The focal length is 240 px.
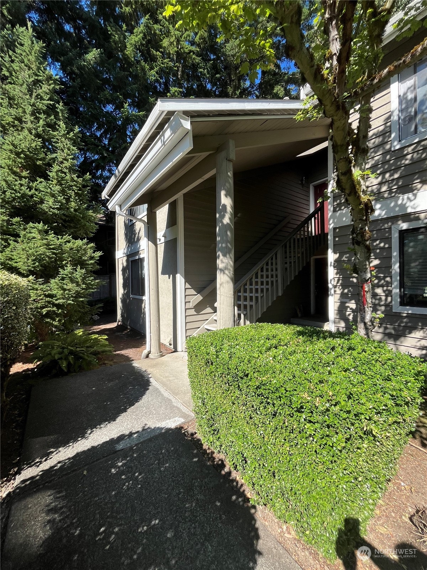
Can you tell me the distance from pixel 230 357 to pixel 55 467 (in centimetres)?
208

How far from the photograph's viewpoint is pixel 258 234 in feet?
23.0

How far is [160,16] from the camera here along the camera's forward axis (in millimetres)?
11289

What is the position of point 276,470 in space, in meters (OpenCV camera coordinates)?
(0.47, 1.37, 1.76)

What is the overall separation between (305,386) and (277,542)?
3.68 feet

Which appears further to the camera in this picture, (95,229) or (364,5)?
(95,229)

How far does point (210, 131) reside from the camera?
3.26 m

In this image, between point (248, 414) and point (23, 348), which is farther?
point (23, 348)

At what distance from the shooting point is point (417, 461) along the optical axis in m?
2.31

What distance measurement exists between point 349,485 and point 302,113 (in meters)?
3.42

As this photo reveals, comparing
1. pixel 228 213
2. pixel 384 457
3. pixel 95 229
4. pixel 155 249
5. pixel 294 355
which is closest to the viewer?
pixel 384 457

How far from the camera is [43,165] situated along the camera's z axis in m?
5.59

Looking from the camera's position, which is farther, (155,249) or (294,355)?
(155,249)

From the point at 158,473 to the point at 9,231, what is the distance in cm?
583

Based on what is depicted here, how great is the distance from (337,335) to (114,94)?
13.8 m

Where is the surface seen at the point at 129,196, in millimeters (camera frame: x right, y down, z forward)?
(-1739, -1828, 4949)

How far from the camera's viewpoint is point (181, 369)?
15.6ft

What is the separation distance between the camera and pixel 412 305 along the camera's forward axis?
11.4ft

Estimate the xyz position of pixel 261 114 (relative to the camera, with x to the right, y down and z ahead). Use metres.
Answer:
(0.66, -2.32, 3.26)

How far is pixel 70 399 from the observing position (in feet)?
12.1

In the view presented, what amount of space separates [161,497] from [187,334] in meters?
3.64

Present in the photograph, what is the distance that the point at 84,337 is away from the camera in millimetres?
5574

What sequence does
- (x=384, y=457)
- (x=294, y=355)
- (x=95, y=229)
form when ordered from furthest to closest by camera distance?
(x=95, y=229), (x=294, y=355), (x=384, y=457)
